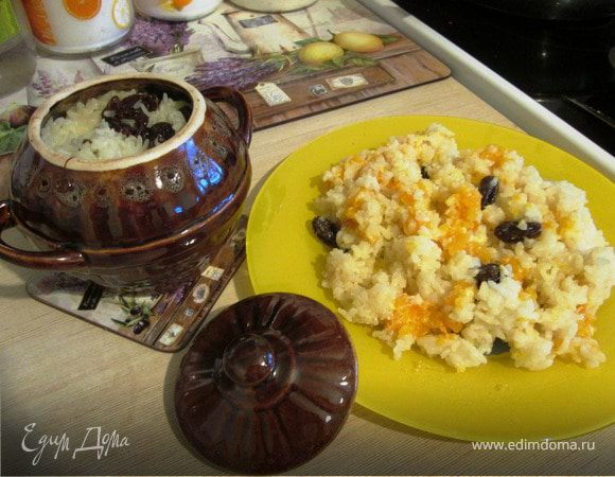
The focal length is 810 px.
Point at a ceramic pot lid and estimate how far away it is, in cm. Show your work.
Pixel: (266, 383)
Opposite edges: (198, 451), (334, 317)
Size in pixels = sqrt((334 - 198)^2 + (451 - 317)^2) = 191 px
Actual size ≈ 9.8 cm
Depth = focal length * actual size / size in pixels = 810 * 9.8 / 191 = 41.6 cm
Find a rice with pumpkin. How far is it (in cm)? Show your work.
Pixel: (464, 253)
Opposite edges: (318, 198), (600, 304)
Size in pixels = sqrt((600 - 318)^2 + (304 - 198)^2) = 301 px
Actual size ≈ 18.4 cm
Depth = focal length * actual size / size in pixels = 810 * 18.4 / 301 = 49.5 cm
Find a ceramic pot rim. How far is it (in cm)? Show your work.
Pixel: (121, 160)
Opposite edges: (30, 139), (204, 111)
Size in pixels = sqrt((204 - 30)^2 + (139 - 111)^2) = 176 px
Actual size ≈ 9.4 cm
Depth = focal length * actual size / size in pixels = 810 * 9.4 / 176 = 43.3 cm
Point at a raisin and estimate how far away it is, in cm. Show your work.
Pixel: (515, 232)
Opposite edges: (495, 233), (541, 229)
Size in pixels = sqrt((541 - 495)^2 + (233 - 229)^2) = 46 px
Actual size ≈ 2.8 cm
Depth = focal length * actual size / size in pixels = 810 * 2.8 / 46 = 49.3 cm
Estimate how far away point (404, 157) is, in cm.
55.1
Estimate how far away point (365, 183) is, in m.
0.528
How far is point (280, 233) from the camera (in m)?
0.529
